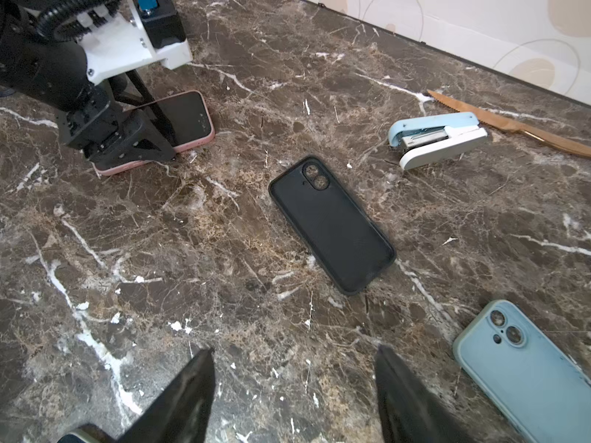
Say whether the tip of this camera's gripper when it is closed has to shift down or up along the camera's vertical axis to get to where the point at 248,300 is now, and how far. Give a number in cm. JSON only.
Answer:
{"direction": "down", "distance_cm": 2.5}

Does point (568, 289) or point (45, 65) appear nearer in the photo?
point (45, 65)

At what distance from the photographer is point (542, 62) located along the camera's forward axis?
0.353 meters

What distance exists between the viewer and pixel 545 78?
361mm

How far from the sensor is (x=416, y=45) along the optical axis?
14.95 inches

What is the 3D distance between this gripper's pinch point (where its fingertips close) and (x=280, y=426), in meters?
0.166

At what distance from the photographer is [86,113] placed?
0.721ft

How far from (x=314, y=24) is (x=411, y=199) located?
12.53 inches

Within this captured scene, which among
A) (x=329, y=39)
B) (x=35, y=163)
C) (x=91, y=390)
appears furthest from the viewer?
(x=329, y=39)

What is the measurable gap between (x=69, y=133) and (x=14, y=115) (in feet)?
0.777

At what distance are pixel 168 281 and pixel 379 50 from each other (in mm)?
416

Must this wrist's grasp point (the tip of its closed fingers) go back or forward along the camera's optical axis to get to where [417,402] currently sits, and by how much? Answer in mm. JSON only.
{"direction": "back", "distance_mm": 29}

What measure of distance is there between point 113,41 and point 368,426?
0.384 metres

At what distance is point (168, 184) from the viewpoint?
0.989 feet

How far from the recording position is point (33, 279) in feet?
0.865

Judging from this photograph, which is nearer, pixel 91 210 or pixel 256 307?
pixel 256 307

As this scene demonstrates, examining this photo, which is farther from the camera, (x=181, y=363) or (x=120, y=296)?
(x=120, y=296)

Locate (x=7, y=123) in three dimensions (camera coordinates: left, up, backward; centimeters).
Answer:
(40.0, 12.9, -34.2)

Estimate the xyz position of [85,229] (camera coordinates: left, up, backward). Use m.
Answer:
(0.240, -0.009, -0.282)

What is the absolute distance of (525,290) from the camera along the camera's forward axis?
0.818 feet

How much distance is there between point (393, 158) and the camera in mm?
307

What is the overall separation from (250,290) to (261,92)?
0.257 metres

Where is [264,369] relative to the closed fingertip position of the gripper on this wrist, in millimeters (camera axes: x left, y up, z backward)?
(27, -78, -134)

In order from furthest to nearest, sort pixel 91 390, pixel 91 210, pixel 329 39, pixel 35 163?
pixel 329 39
pixel 35 163
pixel 91 210
pixel 91 390

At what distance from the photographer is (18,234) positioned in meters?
0.282

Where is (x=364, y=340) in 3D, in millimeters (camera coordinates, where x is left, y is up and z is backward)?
(-65, -105, -236)

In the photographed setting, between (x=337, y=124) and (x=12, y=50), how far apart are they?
0.981 feet
